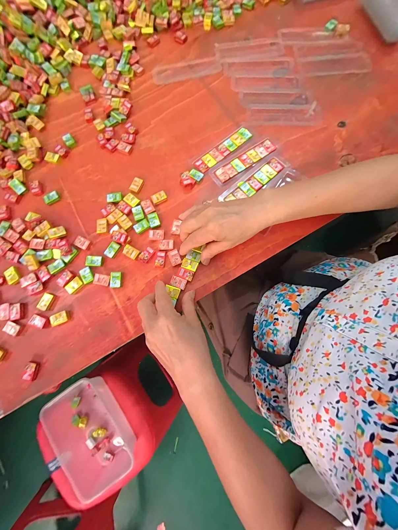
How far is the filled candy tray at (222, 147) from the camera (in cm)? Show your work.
Endpoints: (197, 169), (249, 130)
Physical span ≈ 11.9 cm
Span in pixels = √((249 - 197)² + (169 - 130)²) = 65 px
Focal length ≈ 200 px
Distance from the camera = focal length · physical span / span in pixels = 200 · 11.9 / 65 = 36.6 cm
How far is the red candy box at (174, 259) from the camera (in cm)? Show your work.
Endpoints: (171, 250), (177, 265)
Physical span ≈ 2.7 cm
Span in pixels = √((177 - 171)² + (265 - 250)²) = 16 px
Distance from the camera = focal length · physical span / span in pixels = 200 · 2.7 / 16 = 33.8 cm
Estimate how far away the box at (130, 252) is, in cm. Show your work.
Endpoints: (123, 247), (138, 256)
Physical span ≈ 2.8 cm
Span in pixels = √((138 - 123)² + (256 - 247)²) = 17 px
Distance from the camera = focal length · physical span / span in pixels = 200 · 2.8 / 17 = 32.9 cm
